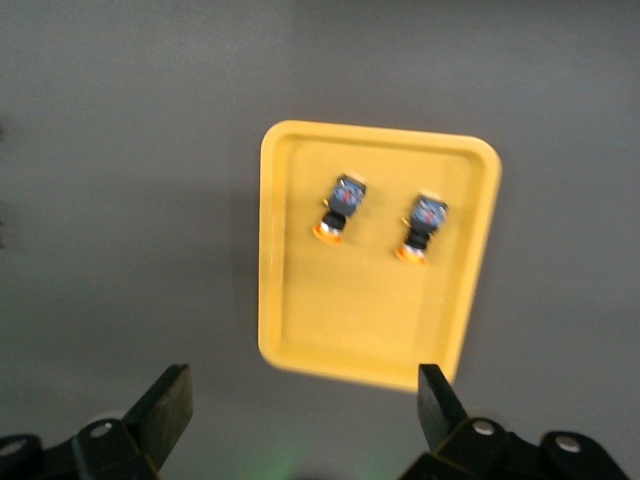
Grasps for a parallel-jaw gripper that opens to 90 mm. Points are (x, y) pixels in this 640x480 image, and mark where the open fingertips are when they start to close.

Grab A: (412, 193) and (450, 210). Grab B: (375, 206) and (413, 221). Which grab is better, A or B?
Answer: A

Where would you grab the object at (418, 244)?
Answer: [[389, 212], [446, 239]]

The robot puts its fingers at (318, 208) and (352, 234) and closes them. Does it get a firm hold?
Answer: Yes

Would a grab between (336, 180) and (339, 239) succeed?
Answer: No

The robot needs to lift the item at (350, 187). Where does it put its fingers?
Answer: [[319, 196], [360, 217]]

